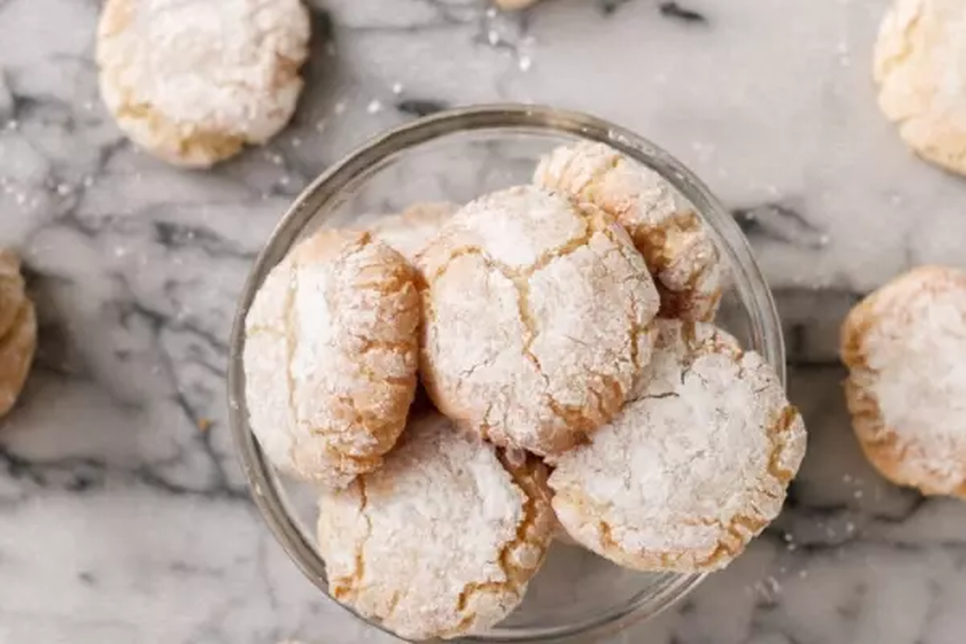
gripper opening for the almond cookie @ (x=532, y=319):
5 cm.
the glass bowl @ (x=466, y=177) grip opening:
12 cm.
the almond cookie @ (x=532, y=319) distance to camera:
36 cm.
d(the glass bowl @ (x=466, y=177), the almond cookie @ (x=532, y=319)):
9 cm.
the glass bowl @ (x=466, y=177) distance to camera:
44 cm.
